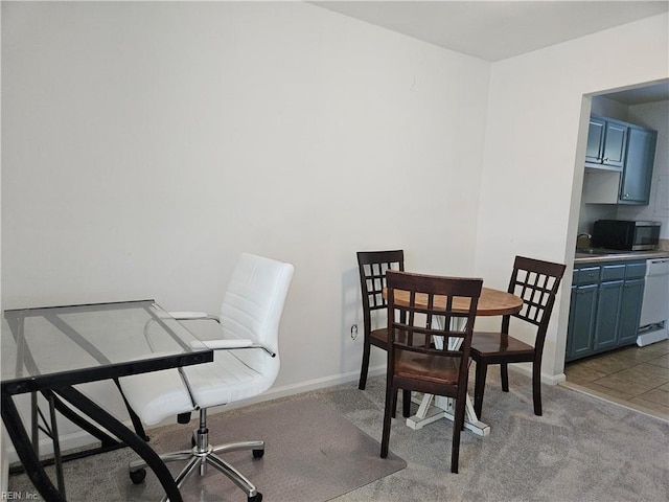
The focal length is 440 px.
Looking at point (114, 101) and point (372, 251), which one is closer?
point (114, 101)

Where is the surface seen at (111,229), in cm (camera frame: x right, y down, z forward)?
(-113, -11, 223)

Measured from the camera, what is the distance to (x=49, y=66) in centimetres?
202

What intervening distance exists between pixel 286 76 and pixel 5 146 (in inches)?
59.4

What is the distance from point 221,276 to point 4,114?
1268 millimetres

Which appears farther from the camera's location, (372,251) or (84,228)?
(372,251)

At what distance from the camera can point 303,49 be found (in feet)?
8.95

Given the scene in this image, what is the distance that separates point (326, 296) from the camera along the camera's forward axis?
3027mm

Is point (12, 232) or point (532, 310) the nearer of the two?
point (12, 232)

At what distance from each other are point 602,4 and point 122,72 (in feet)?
8.94

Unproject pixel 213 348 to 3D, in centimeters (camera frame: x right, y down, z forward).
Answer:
(-45, 36, 162)

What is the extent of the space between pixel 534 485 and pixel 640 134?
3726mm

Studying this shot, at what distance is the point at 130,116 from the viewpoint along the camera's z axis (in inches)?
87.7

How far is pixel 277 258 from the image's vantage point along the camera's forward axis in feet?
9.14

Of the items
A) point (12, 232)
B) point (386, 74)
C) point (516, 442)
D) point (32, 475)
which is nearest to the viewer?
point (32, 475)

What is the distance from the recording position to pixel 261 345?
1.87 m

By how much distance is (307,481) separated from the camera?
2.04 metres

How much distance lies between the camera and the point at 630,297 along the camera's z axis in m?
3.98

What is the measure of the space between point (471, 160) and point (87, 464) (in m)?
3.36

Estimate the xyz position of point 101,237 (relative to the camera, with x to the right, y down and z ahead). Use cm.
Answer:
(-117, -7, 221)

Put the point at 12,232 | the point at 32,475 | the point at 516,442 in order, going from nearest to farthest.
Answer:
the point at 32,475
the point at 12,232
the point at 516,442

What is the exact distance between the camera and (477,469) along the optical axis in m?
2.17

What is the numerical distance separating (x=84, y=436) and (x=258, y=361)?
3.63 ft
